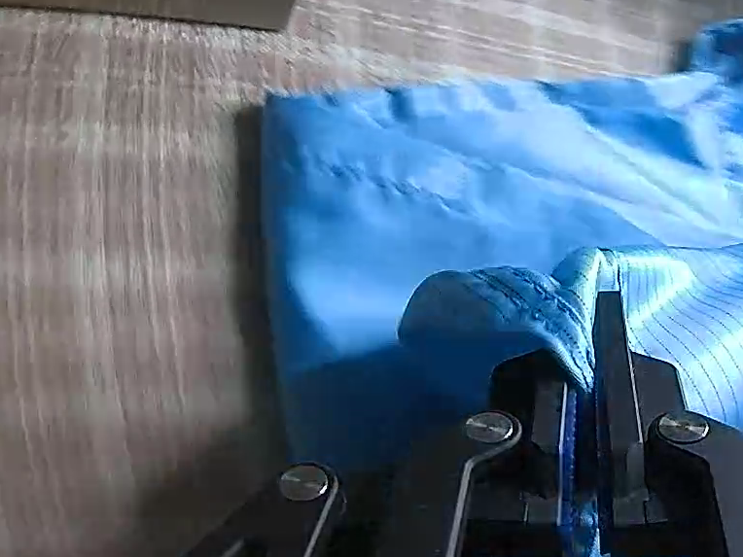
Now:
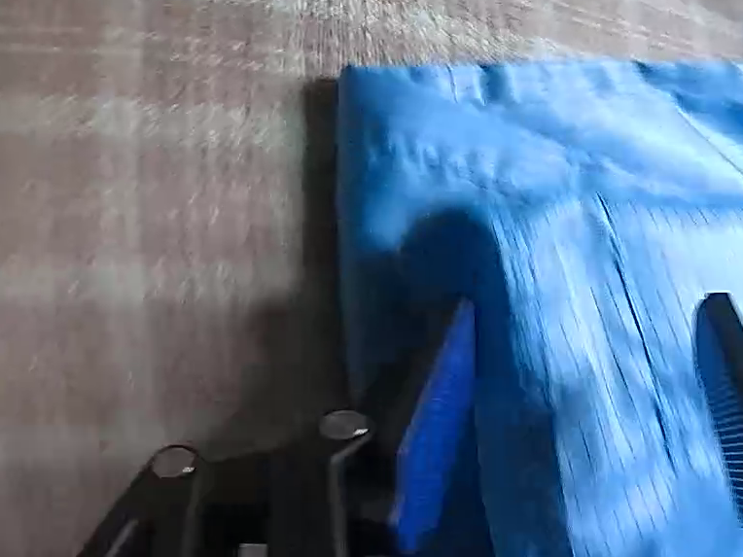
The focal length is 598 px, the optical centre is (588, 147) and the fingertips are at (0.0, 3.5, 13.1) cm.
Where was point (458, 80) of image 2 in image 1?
[367, 103]
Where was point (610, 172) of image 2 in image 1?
[511, 176]
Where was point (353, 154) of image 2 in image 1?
[275, 166]
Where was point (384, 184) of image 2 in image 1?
[298, 189]
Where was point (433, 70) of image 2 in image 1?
[346, 95]
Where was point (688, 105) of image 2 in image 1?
[592, 119]
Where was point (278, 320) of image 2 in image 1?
[216, 307]
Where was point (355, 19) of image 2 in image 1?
[281, 54]
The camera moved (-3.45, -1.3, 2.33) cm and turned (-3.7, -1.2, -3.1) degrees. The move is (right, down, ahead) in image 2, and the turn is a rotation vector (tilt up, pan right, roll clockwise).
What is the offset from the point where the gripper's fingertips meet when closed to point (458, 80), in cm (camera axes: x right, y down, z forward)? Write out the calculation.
In image 1: (367, 103)
Lens distortion: too large to triangulate
Depth by eye ≈ 18.0 cm
Right of the camera = (x - centre x) × depth / focal length = (458 - 588) × 18.0 / 598 = -3.9 cm
Down from the camera = (y - centre y) × depth / focal length = (80 - 147) × 18.0 / 598 = -2.0 cm
From the fingertips = (right, down, depth) - fingertips = (-3.9, -2.0, 18.0) - (0.0, 3.5, 13.1) = (-3.9, -5.5, 4.9) cm
Between the fingers? no
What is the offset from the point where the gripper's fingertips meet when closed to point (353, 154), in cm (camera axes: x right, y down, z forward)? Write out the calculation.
In image 1: (275, 166)
Lens distortion: too large to triangulate
Depth by eye ≈ 14.7 cm
Right of the camera ≈ -6.1 cm
Down from the camera ≈ 0.2 cm
From the fingertips = (right, down, depth) - fingertips = (-6.1, 0.2, 14.7) - (0.0, 3.5, 13.1) = (-6.1, -3.3, 1.6) cm
Between the fingers? no
